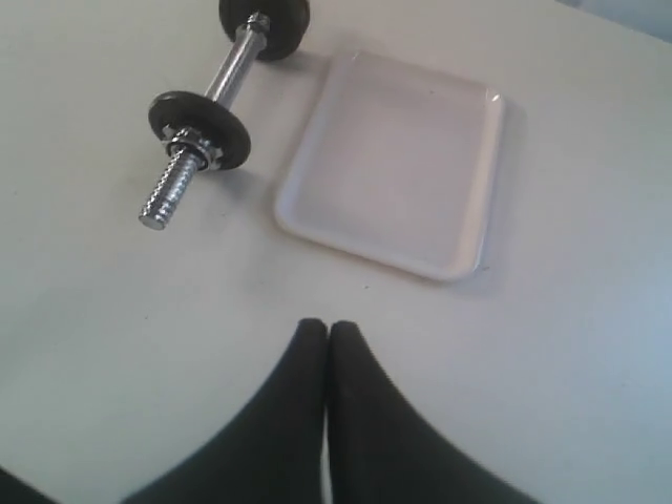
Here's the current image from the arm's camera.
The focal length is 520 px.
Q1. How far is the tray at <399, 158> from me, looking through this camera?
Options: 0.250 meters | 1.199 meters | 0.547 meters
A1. 0.547 meters

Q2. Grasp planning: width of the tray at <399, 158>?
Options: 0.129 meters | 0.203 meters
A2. 0.203 meters

